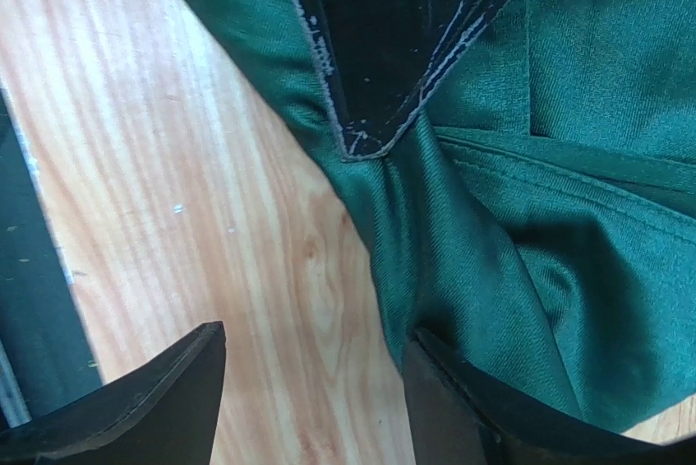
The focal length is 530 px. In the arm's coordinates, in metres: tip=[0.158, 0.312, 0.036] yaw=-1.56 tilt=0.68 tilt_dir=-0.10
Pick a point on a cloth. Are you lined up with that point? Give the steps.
Cloth: at (596, 206)
Where the gripper would land if it went straight down: (307, 317)
Offset right in the image ≈ 0.088 m
Offset up in the image ≈ 0.034 m
Image right, in the arm's axes = (cos(yaw), sin(yaw)) = (cos(-1.56), sin(-1.56)) = (0.011, -1.000)
Image up, in the arm's axes = (-sin(yaw), cos(yaw)) = (1.000, 0.011)
Move = offset right × image right + offset up × image up = 0.088 × (0.011, -1.000) + 0.034 × (1.000, 0.011) = (0.035, -0.088) m
Goal = tip + move = (0.158, 0.312) + (0.035, -0.088) = (0.193, 0.224) m
Length of the move = √(0.035² + (-0.088)²) = 0.095 m
Lined up (within 0.02 m)? 0.095 ≥ 0.02, so no
